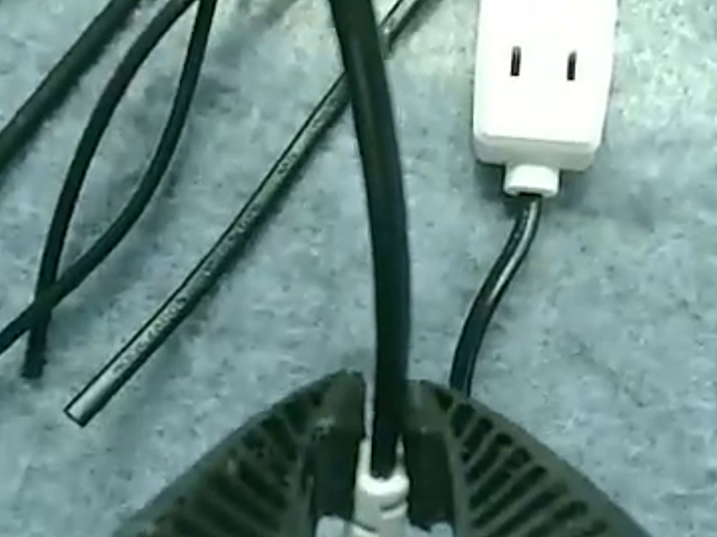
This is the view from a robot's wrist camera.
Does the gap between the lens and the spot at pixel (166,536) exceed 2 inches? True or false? true
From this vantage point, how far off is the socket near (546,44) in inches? 7.3 inches
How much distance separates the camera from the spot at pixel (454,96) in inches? 8.1 inches
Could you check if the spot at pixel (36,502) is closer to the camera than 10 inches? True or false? true
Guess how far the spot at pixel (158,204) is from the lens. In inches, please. 8.1 inches
